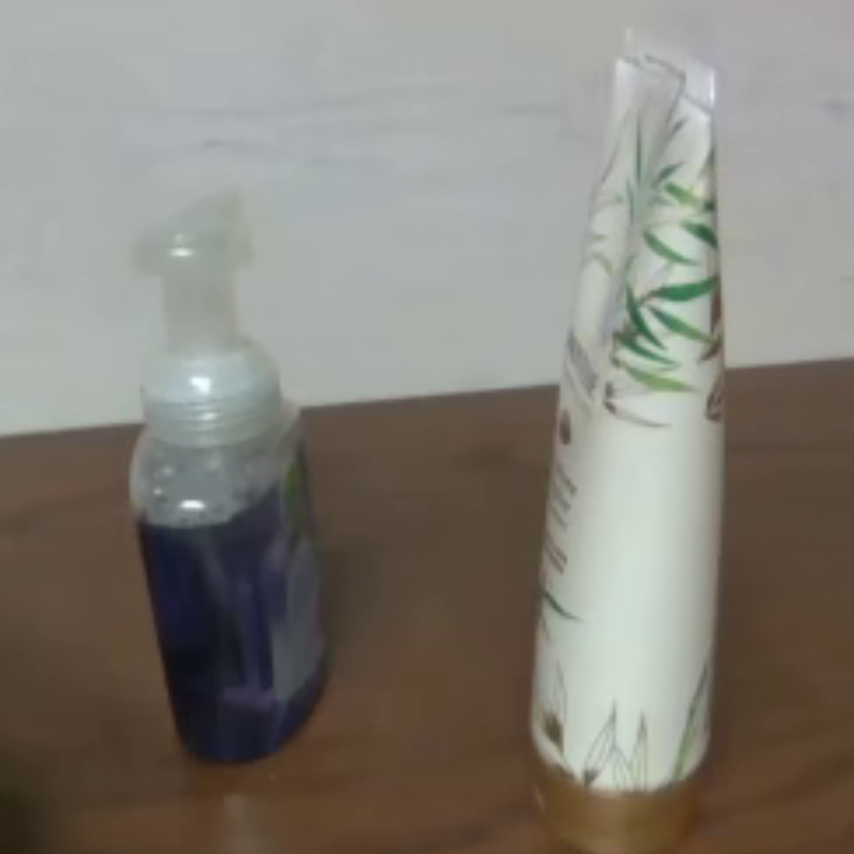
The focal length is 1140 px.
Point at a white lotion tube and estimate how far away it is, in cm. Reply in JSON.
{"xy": [635, 505], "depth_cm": 26.6}
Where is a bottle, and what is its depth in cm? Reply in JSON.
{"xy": [222, 484], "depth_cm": 32.6}
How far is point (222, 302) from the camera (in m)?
0.330
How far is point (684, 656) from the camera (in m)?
0.285
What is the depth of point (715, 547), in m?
0.275
